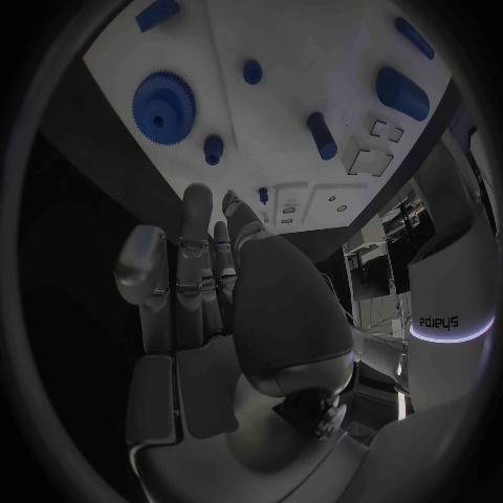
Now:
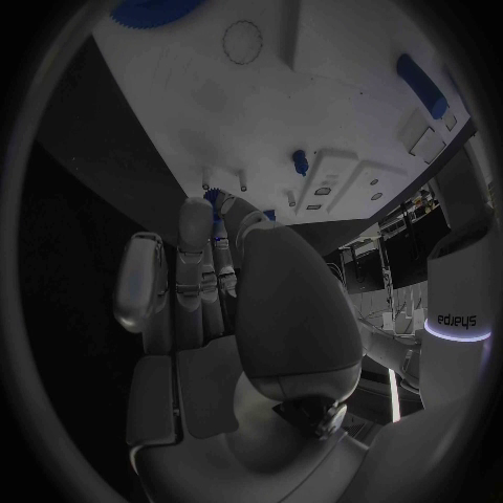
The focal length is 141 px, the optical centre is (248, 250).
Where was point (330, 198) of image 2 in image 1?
[299, 214]
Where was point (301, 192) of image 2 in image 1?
[273, 211]
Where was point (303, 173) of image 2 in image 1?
[264, 203]
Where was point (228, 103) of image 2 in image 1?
[213, 171]
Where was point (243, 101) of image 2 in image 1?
[220, 169]
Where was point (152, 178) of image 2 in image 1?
[173, 207]
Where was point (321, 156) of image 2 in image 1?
[277, 189]
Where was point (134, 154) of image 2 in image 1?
[162, 194]
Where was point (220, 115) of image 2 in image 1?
[210, 177]
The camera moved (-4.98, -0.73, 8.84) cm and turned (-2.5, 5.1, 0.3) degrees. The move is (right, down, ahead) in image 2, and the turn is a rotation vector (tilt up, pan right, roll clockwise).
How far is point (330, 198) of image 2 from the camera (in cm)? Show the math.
In image 1: (299, 214)
Lens distortion: too large to triangulate
Depth ≈ 19.8 cm
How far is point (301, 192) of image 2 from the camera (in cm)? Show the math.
In image 1: (273, 211)
Lens distortion: too large to triangulate
Depth ≈ 18.8 cm
